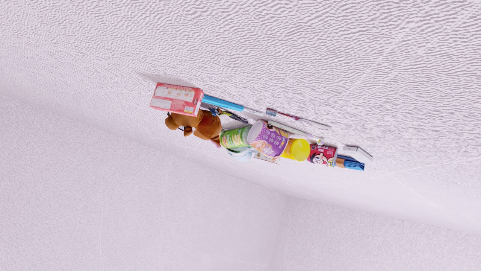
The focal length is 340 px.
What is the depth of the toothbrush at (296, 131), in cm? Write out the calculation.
Edge pixels: (267, 120), (323, 142)
Actual span across the view ≈ 18.5 cm
Apparent span = sqrt((323 - 267)^2 + (142 - 120)^2) = 60 px
Distance = focal length * actual span / apparent span = 340 * 18.5 / 60 = 104.8 cm
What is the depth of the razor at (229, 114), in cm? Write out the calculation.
Edge pixels: (209, 109), (247, 120)
Actual span across the view ≈ 12.6 cm
Apparent span = sqrt((247 - 209)^2 + (120 - 109)^2) = 40 px
Distance = focal length * actual span / apparent span = 340 * 12.6 / 40 = 107.1 cm
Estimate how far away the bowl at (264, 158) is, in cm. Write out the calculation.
Edge pixels: (253, 153), (278, 160)
Actual span across the view ≈ 10.8 cm
Apparent span = sqrt((278 - 253)^2 + (160 - 153)^2) = 26 px
Distance = focal length * actual span / apparent span = 340 * 10.8 / 26 = 141.2 cm
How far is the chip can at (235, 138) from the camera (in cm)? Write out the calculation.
Edge pixels: (219, 136), (248, 133)
Actual span across the view ≈ 10.5 cm
Apparent span = sqrt((248 - 219)^2 + (136 - 133)^2) = 29 px
Distance = focal length * actual span / apparent span = 340 * 10.5 / 29 = 123.1 cm
